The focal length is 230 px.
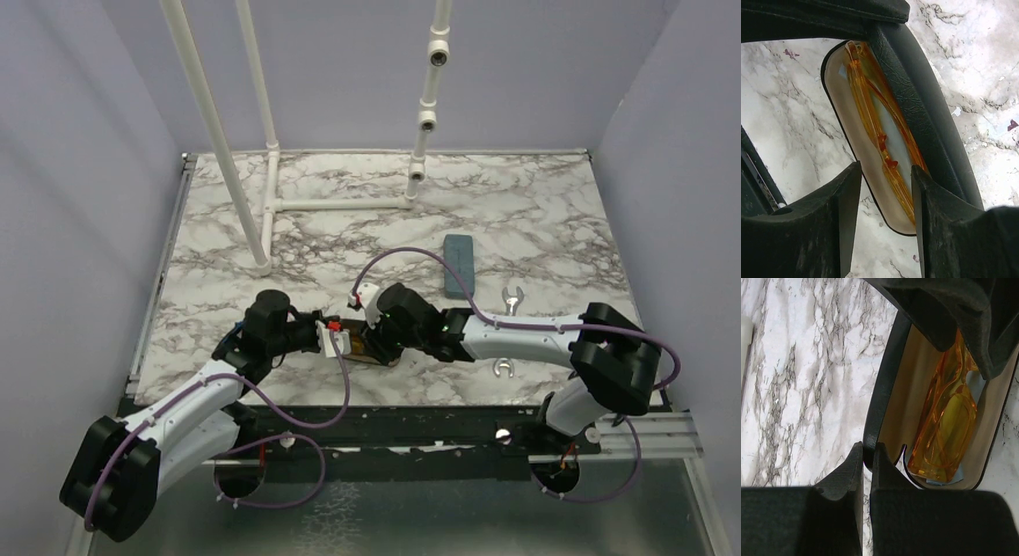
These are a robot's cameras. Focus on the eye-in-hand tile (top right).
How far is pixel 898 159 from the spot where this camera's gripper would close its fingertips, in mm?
28

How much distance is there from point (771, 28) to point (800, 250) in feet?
0.24

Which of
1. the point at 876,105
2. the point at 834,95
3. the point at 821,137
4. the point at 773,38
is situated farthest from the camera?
the point at 821,137

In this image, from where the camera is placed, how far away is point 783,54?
0.21m

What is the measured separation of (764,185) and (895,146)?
0.456ft

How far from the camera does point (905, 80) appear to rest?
0.10 meters

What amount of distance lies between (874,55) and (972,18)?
0.12m

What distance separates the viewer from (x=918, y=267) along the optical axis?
0.653ft

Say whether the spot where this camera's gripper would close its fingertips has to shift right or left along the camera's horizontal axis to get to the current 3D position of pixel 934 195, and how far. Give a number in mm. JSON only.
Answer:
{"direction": "right", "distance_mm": 18}

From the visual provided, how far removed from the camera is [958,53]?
181mm

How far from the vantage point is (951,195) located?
8.9 cm

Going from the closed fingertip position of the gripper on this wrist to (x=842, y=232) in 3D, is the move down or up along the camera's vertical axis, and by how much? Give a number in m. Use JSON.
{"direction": "down", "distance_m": 0.021}

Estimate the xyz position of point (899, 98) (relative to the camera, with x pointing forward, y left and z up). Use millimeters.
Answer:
(108, -10, 19)

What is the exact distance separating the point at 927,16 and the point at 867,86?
8.4cm

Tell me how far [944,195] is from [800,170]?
0.517 ft

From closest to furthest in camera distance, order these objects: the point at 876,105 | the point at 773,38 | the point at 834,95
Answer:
the point at 773,38
the point at 876,105
the point at 834,95

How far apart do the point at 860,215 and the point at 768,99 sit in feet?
0.44

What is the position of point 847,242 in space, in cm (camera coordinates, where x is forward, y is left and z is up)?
(11.1, 1.6, -5.0)

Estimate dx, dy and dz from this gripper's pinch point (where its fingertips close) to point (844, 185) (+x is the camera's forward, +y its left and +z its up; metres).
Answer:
(-0.042, 0.020, -0.001)

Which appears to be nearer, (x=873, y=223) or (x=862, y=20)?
(x=862, y=20)

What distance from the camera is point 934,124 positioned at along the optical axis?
109 mm

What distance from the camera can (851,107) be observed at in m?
0.18

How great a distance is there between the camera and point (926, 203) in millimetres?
86

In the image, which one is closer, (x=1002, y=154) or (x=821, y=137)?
(x=1002, y=154)

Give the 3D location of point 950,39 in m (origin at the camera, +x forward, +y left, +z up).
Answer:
(0.182, -0.057, 0.082)

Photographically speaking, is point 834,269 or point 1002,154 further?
point 1002,154

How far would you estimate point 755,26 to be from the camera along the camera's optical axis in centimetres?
7.9
